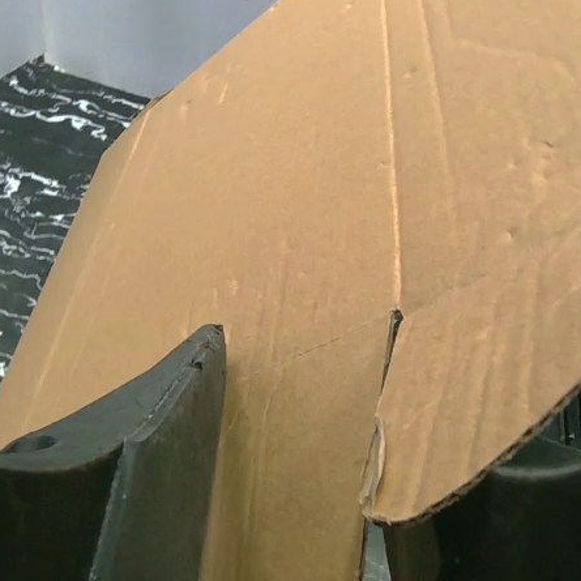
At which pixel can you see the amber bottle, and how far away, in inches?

I don't see an amber bottle.

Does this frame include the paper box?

yes

